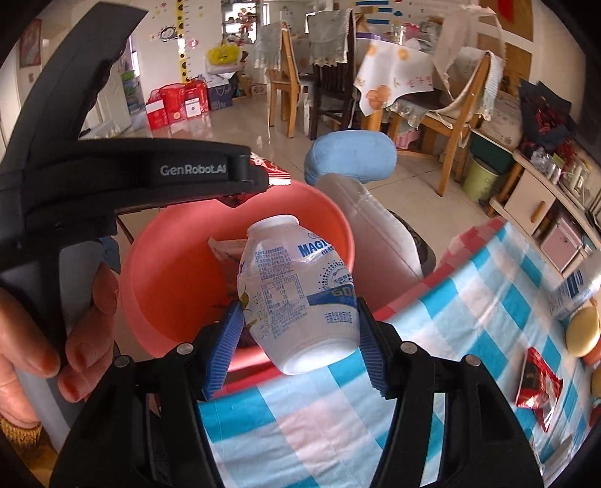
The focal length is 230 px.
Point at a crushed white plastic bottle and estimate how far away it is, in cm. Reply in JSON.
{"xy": [295, 283], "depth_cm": 11.3}
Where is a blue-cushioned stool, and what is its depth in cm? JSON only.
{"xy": [360, 155], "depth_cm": 48.4}
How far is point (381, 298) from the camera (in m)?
0.264
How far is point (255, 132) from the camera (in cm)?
172.0
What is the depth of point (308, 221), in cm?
26.0
